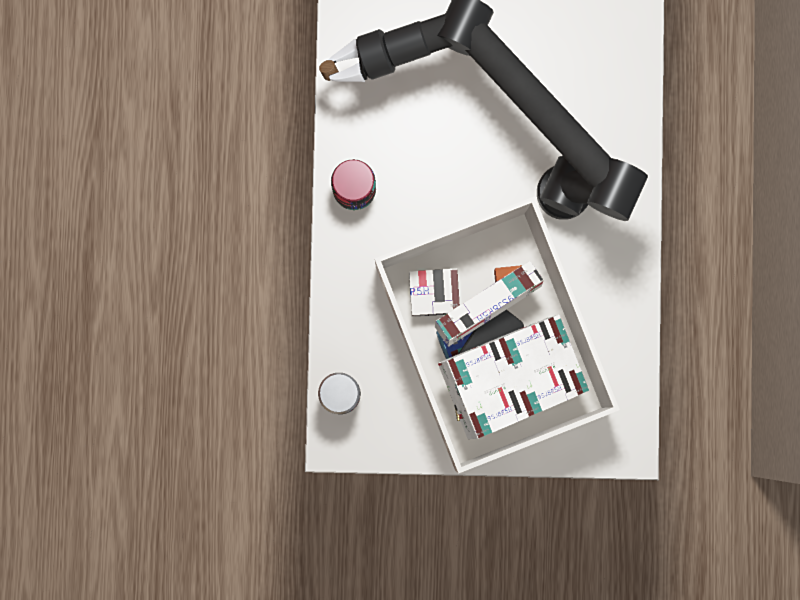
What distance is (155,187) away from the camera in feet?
12.48

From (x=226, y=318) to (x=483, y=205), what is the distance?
92.5cm

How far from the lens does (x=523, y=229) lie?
306.6cm

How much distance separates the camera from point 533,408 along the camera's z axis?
2.92m

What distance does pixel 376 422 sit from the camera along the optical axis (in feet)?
9.98

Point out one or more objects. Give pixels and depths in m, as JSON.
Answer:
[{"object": "can", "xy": [339, 393], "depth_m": 2.936}, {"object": "jar", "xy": [353, 184], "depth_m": 2.955}]

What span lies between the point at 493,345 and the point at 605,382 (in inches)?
8.06

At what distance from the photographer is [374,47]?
2.87 meters

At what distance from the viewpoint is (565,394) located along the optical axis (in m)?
2.94

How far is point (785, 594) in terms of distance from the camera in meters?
3.75

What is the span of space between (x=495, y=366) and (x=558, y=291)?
207mm

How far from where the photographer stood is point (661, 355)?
12.407 ft

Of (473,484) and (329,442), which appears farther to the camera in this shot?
(473,484)

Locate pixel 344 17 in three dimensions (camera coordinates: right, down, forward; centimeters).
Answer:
(-10.3, -52.7, 309.6)

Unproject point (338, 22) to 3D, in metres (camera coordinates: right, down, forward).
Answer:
(-0.115, -0.517, 3.095)

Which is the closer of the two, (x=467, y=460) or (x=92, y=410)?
(x=467, y=460)

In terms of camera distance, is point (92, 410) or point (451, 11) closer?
point (451, 11)

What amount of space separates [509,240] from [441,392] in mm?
307
